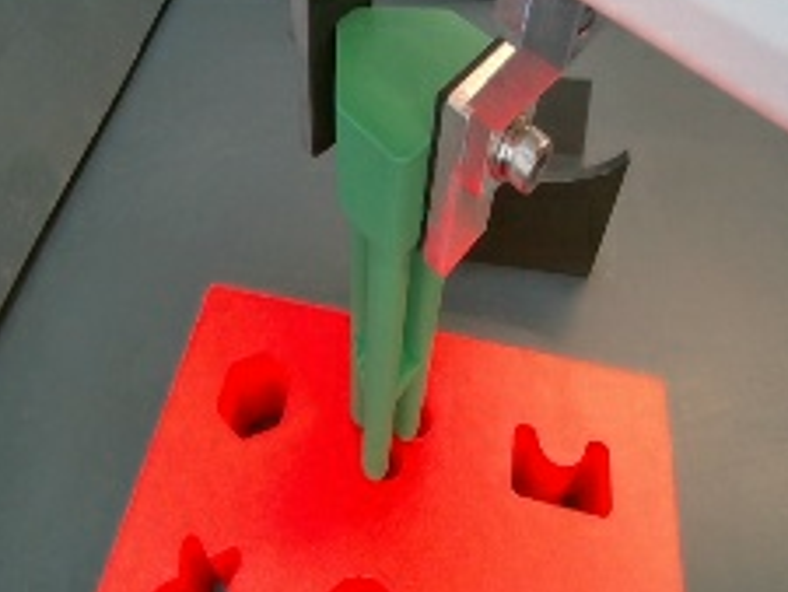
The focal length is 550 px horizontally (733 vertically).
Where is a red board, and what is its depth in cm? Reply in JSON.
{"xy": [527, 541], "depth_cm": 22.5}
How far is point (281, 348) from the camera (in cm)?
27.3
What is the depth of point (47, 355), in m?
0.338
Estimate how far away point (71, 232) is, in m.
0.385
